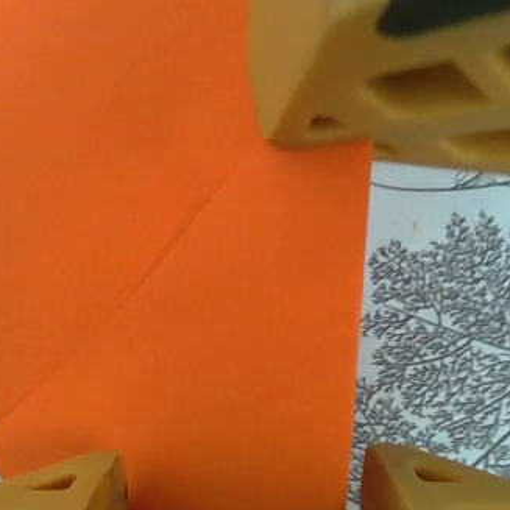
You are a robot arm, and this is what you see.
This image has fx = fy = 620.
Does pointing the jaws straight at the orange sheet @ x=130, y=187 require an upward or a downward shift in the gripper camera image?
up
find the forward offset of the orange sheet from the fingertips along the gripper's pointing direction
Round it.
approx. 4 cm
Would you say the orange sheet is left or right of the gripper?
left
